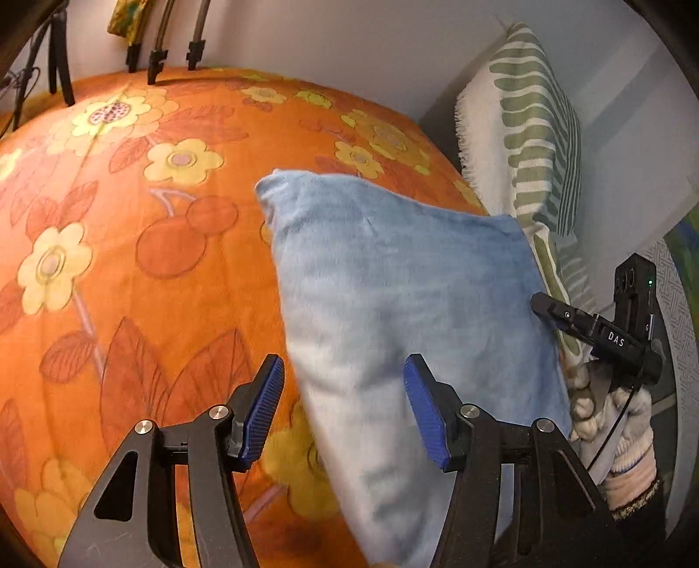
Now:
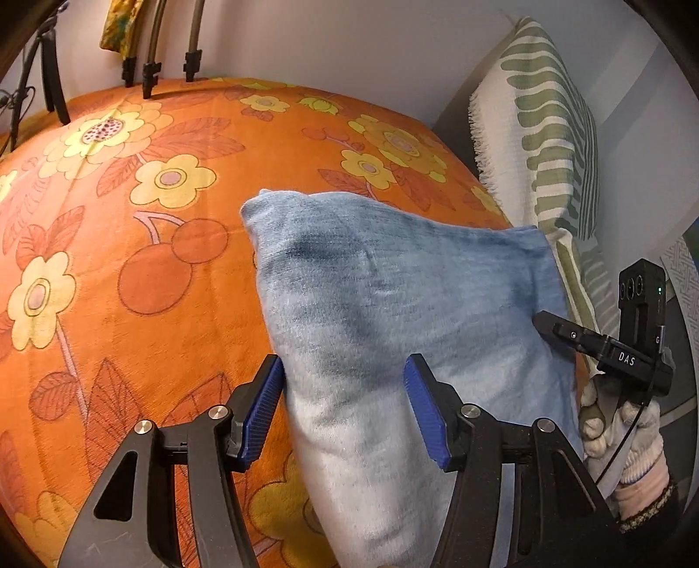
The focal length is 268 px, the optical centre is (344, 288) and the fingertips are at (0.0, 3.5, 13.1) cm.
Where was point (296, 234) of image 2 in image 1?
[308, 205]
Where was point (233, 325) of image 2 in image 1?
[244, 288]
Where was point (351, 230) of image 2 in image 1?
[354, 203]
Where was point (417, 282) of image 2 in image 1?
[410, 248]
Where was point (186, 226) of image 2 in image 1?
[199, 202]
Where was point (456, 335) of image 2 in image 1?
[448, 301]
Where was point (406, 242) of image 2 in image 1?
[399, 216]
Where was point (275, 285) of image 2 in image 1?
[288, 246]
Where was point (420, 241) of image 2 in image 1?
[411, 217]
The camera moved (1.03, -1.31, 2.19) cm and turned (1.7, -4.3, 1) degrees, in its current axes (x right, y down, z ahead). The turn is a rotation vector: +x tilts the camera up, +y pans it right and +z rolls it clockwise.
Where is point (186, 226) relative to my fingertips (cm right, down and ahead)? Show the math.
In image 1: (199, 202)
Lens distortion: noticeable, but triangulation still works here
Corrected for the turn = (199, 202) rotated by (-1.7, 4.3, -1) degrees = (224, 216)
Disparity in x = 224 - 186 = 38 px
Pixels from centre = 224 - 344 = -120 px
Depth = (focal length × move right - pixels from centre × move ahead) / disparity = (268 × 1.03 - (-120) × 2.19) / 38 = (276.04 - (-262.8)) / 38 = 538.84 / 38 = 14.2 cm
Right of the camera ≈ -9.8 cm
Down from the camera ≈ -3.8 cm
Offset = (right, down, depth) - fingertips = (-9.8, -3.8, 14.2) - (0.0, 3.5, 13.1) = (-9.8, -7.3, 1.1) cm
Between the fingers? no
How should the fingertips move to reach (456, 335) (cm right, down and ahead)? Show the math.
In image 1: (448, 301)
Lens distortion: too large to triangulate
Depth by eye ≈ 13.5 cm
Right of the camera ≈ 6.1 cm
Down from the camera ≈ 2.6 cm
Offset = (right, down, depth) - fingertips = (6.1, 2.6, 13.5) - (0.0, 3.5, 13.1) = (6.1, -0.9, 0.4) cm
Between the fingers? no
